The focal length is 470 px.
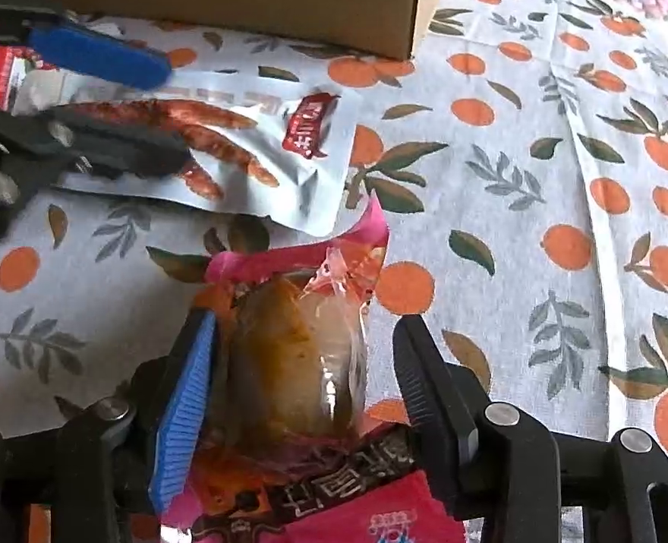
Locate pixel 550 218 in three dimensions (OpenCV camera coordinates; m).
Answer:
(0.084, -0.018, 0.166)

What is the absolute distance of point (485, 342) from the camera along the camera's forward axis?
0.462 ft

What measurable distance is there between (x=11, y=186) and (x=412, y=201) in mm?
133

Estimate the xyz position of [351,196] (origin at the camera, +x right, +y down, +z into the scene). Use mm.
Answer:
(6, -28, 172)

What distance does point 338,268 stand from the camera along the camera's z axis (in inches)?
4.75

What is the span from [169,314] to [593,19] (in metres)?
0.322

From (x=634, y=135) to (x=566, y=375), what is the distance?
5.40 inches

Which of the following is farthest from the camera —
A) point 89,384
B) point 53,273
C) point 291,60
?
point 291,60

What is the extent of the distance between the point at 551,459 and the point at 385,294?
0.290 ft

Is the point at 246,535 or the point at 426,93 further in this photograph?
the point at 426,93

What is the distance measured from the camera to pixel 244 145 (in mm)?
162

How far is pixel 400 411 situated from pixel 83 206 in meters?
0.143

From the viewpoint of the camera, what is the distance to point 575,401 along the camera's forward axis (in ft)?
0.423

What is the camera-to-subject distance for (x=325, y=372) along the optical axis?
0.097 meters

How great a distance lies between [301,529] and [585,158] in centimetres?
18.2

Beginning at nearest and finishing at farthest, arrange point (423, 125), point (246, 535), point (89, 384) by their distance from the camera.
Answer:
1. point (246, 535)
2. point (89, 384)
3. point (423, 125)

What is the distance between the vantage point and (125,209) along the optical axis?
0.552 ft

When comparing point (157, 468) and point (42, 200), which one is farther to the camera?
point (42, 200)

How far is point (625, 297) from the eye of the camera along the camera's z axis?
147mm

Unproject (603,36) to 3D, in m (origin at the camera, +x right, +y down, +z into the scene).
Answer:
(0.183, -0.147, 0.244)

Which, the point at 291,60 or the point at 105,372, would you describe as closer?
the point at 105,372

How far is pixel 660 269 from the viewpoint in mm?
152

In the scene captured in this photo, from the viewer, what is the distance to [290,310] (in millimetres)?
105
